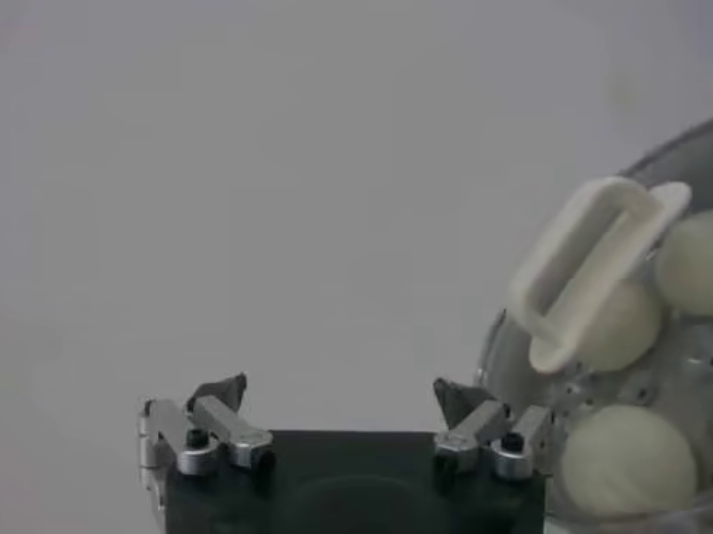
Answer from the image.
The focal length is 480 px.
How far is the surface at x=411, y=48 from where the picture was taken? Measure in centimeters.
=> around 65.8 cm
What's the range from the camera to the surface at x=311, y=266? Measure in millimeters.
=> around 650 mm
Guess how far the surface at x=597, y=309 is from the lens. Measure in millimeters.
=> around 301 mm
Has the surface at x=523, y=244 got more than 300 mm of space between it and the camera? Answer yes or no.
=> yes
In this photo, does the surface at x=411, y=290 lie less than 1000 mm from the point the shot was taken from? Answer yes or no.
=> yes
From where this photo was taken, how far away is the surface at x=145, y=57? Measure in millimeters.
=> around 612 mm
